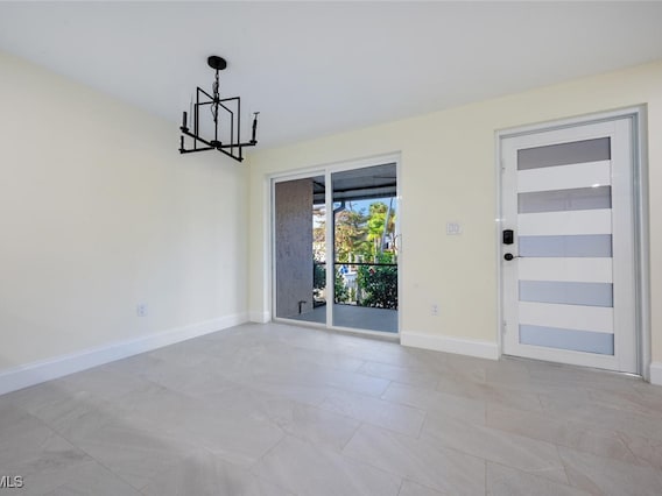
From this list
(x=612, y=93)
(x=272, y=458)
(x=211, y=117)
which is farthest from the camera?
(x=211, y=117)

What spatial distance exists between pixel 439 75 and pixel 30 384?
4080mm

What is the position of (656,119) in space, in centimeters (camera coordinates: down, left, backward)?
(-99, -250, -244)

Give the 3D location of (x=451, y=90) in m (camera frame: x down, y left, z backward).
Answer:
(-1.43, -1.09, -2.77)

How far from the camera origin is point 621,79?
253 cm

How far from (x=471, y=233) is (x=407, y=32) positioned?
1.87 m

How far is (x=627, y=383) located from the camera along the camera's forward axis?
7.97 feet

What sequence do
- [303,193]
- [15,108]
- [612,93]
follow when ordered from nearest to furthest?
1. [15,108]
2. [612,93]
3. [303,193]

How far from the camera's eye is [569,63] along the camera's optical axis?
242 cm

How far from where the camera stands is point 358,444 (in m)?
1.62

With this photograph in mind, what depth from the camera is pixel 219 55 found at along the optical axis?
2.16m

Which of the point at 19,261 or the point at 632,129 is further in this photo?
the point at 632,129

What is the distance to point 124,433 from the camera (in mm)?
1645

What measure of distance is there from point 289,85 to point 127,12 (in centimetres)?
122

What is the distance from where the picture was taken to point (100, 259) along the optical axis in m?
2.64

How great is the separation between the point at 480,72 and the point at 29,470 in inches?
151

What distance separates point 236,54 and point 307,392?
2540 mm

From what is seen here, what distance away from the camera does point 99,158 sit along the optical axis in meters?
2.64

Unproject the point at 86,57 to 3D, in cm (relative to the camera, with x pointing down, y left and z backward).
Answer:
(-144, 185, -216)

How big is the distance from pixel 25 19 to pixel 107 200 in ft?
4.47

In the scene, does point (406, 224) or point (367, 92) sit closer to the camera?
point (367, 92)

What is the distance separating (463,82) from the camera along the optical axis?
8.67 feet

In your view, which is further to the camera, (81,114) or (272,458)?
(81,114)
